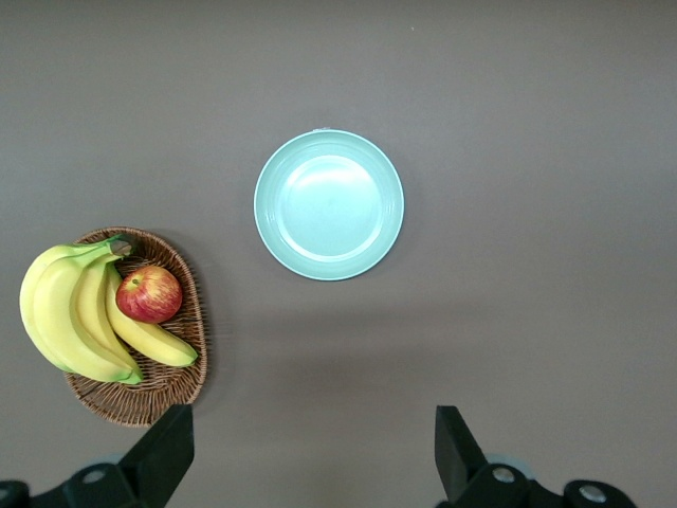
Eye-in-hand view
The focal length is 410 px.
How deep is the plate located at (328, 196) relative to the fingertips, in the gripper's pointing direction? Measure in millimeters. 406 mm
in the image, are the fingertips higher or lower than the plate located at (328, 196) lower
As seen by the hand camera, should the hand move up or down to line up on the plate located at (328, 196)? up
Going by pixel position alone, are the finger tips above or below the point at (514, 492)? above
